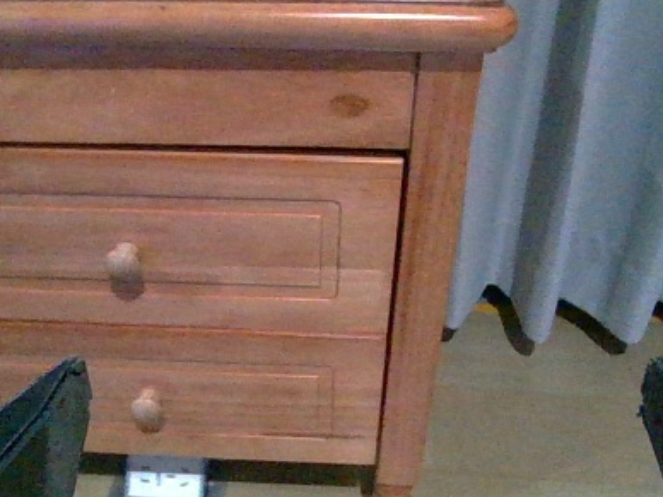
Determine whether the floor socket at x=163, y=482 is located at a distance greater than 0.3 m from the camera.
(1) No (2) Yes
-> (2) Yes
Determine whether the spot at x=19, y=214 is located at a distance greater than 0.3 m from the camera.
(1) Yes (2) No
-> (1) Yes
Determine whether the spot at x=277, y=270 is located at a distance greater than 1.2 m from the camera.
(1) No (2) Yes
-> (1) No
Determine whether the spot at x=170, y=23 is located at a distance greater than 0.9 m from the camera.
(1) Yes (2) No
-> (2) No
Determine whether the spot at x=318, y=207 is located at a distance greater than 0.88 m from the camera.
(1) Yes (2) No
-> (2) No
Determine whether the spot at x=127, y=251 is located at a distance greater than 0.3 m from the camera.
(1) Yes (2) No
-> (1) Yes
